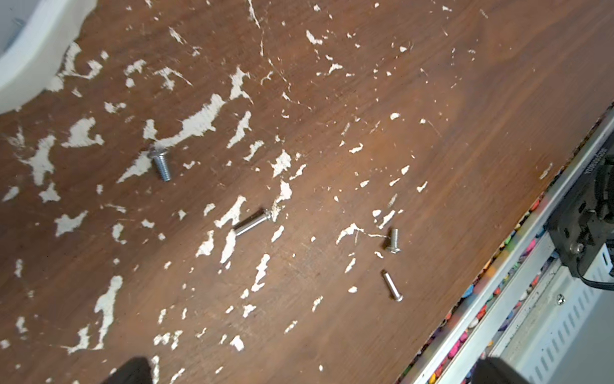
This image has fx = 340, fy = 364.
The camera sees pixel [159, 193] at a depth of 181 millimeters.
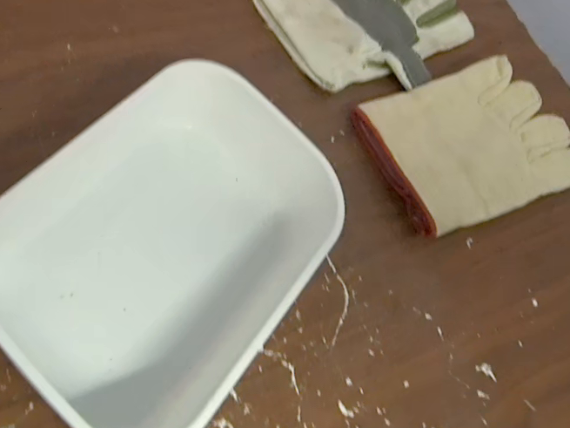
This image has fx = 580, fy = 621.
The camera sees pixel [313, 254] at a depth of 401 millimeters.
